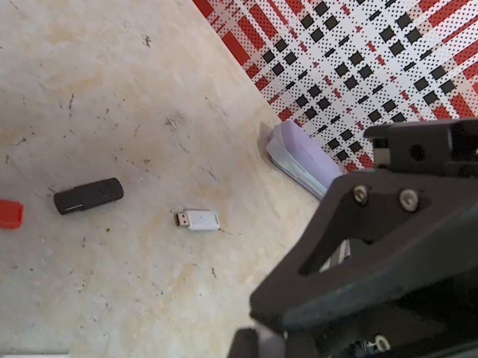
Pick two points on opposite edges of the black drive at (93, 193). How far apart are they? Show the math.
Real span ~ 5.3 cm
Opposite edges: (55, 205), (121, 186)
Apparent span = sqrt((121 - 55)**2 + (205 - 186)**2) = 69 px
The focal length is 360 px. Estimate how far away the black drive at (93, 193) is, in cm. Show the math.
Depth = focal length * real span / apparent span = 360 * 5.3 / 69 = 27.7 cm
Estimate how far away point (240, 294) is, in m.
0.37
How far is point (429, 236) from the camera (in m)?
0.10
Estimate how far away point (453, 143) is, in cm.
13.9
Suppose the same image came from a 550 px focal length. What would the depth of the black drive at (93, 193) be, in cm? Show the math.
Depth = focal length * real span / apparent span = 550 * 5.3 / 69 = 42.2 cm
